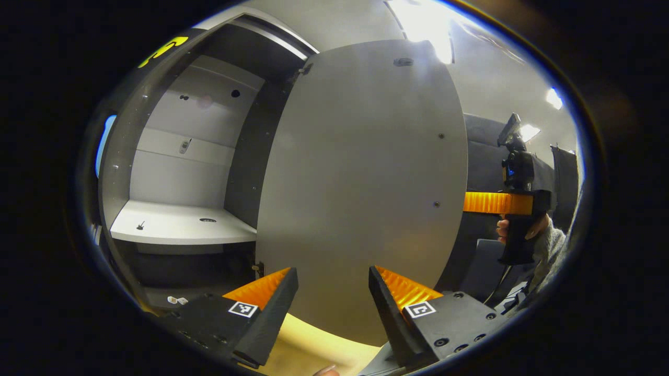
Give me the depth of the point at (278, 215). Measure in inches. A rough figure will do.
13 in
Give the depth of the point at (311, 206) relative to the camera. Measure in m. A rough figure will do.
0.29 m
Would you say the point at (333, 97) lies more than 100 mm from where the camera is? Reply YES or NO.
YES
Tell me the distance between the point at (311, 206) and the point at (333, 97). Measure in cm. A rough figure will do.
25 cm
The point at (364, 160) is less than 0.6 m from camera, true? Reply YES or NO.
YES
